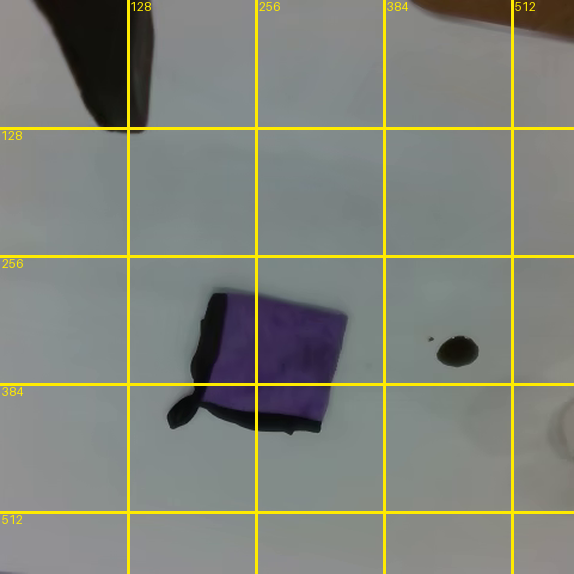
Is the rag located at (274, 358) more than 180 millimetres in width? No
